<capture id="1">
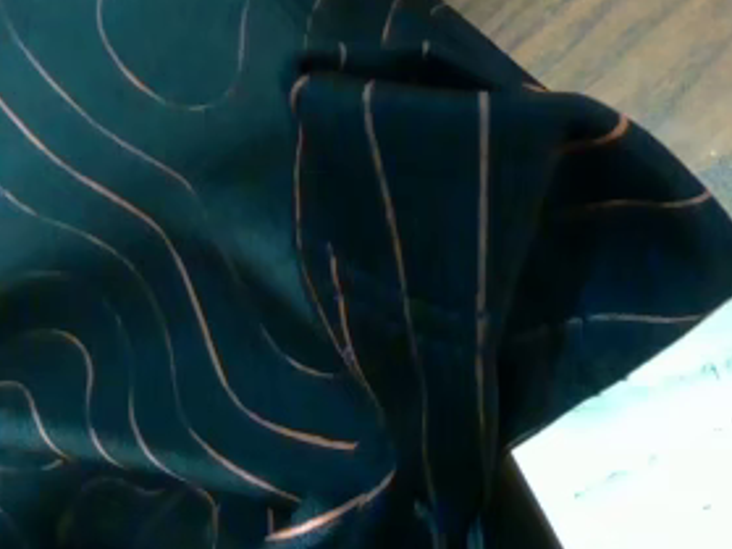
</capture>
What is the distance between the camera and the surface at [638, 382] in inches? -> 8.4 inches
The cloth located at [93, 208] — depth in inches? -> 8.5 inches
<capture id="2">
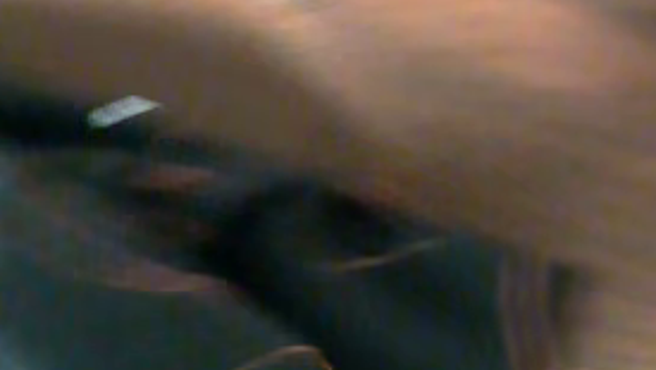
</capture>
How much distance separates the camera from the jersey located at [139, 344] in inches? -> 4.4 inches
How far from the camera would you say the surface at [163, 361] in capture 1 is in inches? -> 8.7 inches
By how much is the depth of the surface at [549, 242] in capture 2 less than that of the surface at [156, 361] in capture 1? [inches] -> 3.7 inches
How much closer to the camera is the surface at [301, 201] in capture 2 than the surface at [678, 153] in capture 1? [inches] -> 2.7 inches
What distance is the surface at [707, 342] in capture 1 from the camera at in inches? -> 8.2 inches
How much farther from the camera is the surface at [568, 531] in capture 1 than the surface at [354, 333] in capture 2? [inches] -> 4.3 inches
